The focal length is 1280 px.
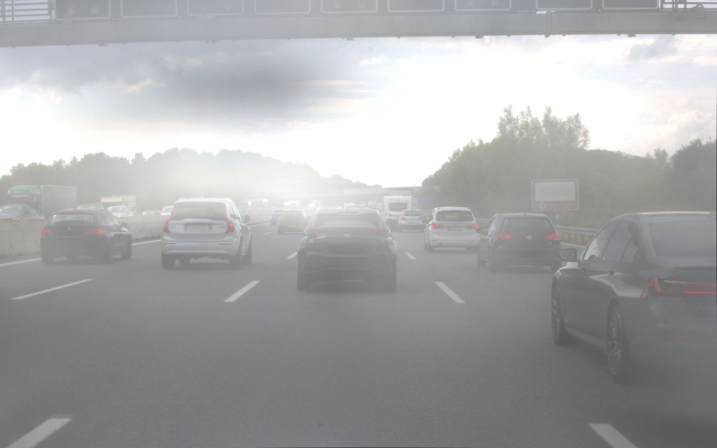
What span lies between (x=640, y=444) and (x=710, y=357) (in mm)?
933

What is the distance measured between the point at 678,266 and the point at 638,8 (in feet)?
82.7

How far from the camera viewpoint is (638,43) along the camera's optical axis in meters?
33.9

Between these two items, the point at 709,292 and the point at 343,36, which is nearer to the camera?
the point at 709,292

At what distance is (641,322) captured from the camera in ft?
31.2

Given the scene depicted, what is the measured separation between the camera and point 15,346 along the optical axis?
14337mm

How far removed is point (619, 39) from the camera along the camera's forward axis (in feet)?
110

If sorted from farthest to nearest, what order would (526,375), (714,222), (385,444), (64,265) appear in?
(64,265), (526,375), (714,222), (385,444)

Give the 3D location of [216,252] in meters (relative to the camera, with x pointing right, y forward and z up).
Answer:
(-3.22, 29.42, -0.75)

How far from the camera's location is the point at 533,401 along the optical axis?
10.6m

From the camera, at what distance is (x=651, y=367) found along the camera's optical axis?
9.45m

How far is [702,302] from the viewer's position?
369 inches

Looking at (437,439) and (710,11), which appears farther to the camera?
(710,11)

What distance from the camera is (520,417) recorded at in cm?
971

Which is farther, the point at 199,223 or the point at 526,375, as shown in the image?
the point at 199,223

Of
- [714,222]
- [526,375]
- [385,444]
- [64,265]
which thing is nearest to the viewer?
[385,444]

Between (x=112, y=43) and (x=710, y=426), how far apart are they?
86.9 feet

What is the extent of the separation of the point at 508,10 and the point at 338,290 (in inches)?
562

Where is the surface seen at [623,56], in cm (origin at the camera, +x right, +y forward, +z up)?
(707, 3385, 429)

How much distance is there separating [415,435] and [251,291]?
50.1 ft

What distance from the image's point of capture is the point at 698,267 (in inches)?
372

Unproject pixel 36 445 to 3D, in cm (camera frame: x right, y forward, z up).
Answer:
(-207, 829, -146)

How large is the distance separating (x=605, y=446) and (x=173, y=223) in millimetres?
21806
